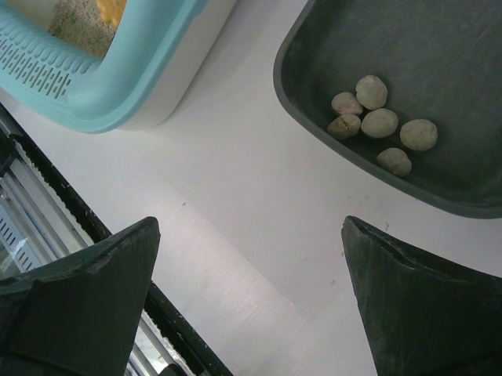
Does the TCP fall short of the litter box at column 129, row 89 after 0.4 meters along its heading? Yes or no?
No.
I'm aiming for the litter box at column 129, row 89: left or right from here? Tell me briefly.
left
What is the forward (approach-axis) distance from the jaw tips to the dark grey rectangular plastic tray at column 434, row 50? Tell me briefly.
About 0.220 meters, forward only.
What's the horizontal offset of the dark grey rectangular plastic tray from the tool tip in this view? Tell me briefly.
It's 0.188 meters to the right.
